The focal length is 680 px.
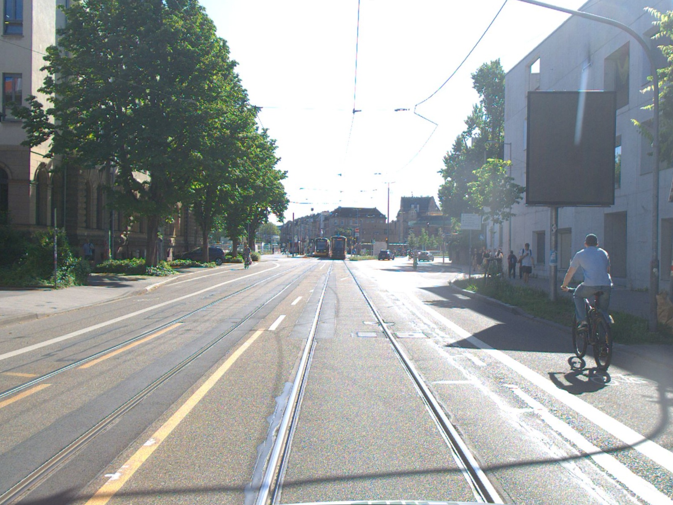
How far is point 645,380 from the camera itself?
8533mm

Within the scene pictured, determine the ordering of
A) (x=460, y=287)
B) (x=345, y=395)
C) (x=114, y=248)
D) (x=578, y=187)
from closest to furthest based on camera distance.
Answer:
1. (x=345, y=395)
2. (x=578, y=187)
3. (x=460, y=287)
4. (x=114, y=248)

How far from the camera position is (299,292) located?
2481 centimetres

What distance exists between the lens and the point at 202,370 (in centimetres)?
875

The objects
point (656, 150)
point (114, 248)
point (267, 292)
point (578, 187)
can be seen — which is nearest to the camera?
point (656, 150)

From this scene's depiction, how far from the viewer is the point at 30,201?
37938 mm

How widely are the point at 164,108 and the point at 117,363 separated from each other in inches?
1294

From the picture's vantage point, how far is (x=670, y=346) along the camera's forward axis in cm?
1135

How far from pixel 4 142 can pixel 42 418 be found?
35.8m

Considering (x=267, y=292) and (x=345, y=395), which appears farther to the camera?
(x=267, y=292)

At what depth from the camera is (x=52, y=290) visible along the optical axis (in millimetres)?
24260

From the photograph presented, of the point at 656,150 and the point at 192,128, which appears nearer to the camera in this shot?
the point at 656,150

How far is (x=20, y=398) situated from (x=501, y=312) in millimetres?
14392

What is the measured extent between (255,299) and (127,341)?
9744mm

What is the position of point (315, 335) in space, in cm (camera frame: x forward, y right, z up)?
(1294, -39, -150)

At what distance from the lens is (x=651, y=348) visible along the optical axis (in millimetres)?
11147

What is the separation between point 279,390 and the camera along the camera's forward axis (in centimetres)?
758

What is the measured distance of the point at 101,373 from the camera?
8.55m

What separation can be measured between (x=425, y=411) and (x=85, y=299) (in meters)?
18.2

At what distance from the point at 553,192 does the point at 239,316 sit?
943cm

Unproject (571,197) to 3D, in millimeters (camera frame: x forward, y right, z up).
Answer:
(18980, 6678, 1484)

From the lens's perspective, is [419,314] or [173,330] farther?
[419,314]

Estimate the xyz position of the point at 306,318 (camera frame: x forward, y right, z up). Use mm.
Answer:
(15598, -680, -1449)
